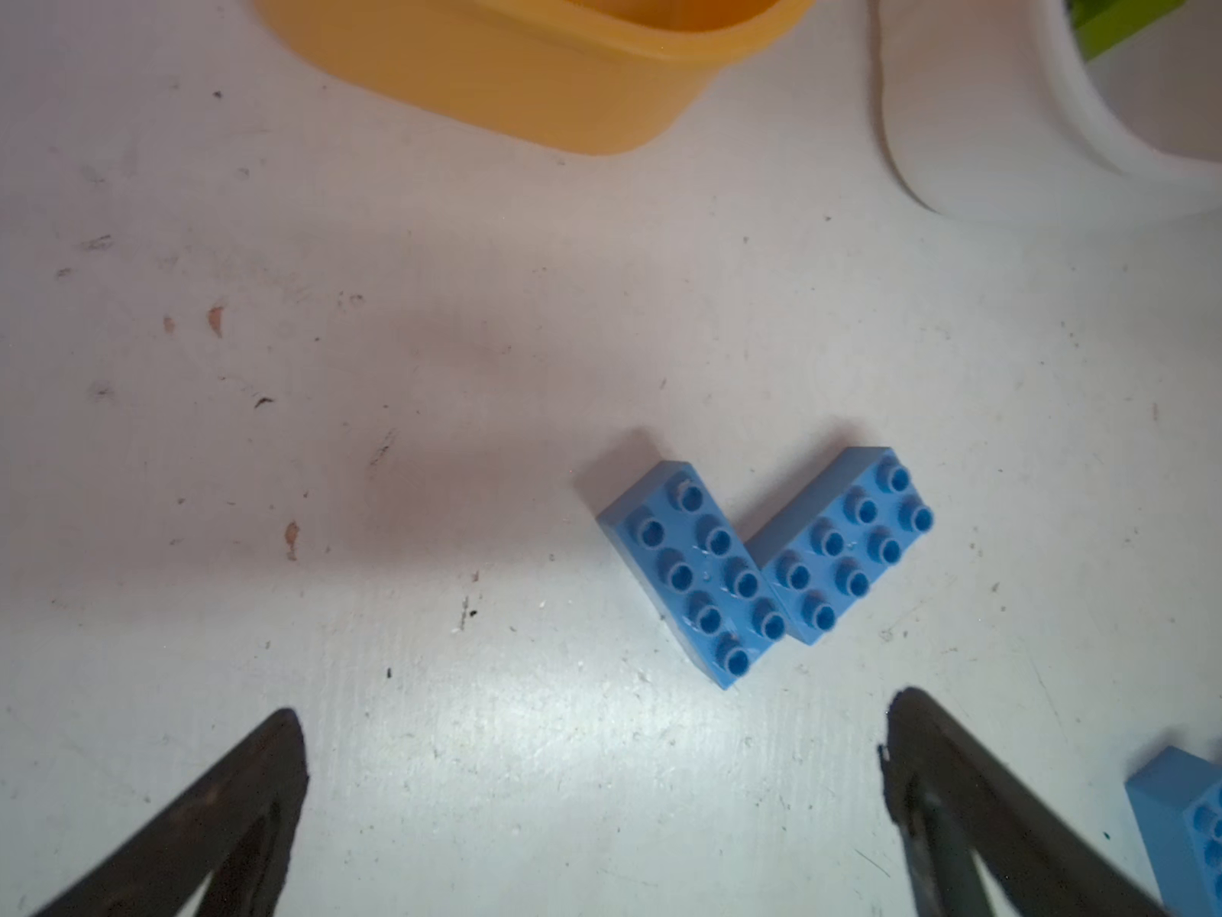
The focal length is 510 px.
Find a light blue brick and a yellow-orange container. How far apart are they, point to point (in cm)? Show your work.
Light blue brick: at (861, 510), depth ≈ 17.5 cm
Yellow-orange container: at (580, 78), depth ≈ 12.4 cm
Gap across the image ≈ 14.3 cm
Depth gap = 17.5 - 12.4 = 5.1 cm
Total distance = sqrt(gap across the image^2 + depth gap^2) = sqrt(14.3^2 + 5.1^2) = 15.2 cm
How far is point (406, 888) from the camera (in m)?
0.163
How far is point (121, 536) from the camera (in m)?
0.146
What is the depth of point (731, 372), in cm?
18.6
